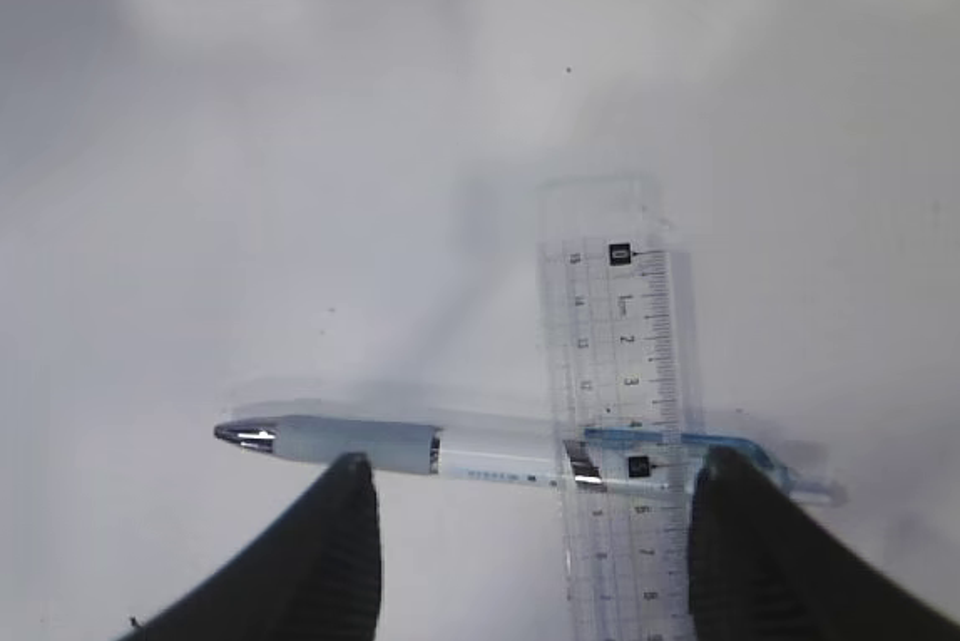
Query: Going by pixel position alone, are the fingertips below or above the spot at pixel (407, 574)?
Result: above
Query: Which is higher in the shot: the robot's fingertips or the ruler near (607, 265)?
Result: the ruler near (607, 265)
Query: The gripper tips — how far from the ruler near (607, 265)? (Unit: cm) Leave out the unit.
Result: 9.2
